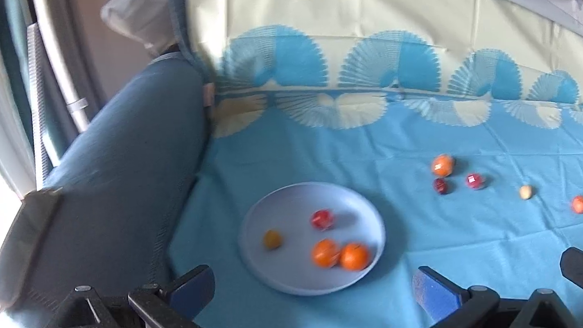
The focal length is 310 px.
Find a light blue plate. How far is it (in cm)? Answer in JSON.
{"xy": [283, 278], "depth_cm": 38.2}
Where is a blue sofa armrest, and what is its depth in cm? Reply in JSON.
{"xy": [120, 175], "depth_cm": 34.0}
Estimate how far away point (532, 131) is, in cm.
64.1
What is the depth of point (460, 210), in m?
0.47
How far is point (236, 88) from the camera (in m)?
0.68
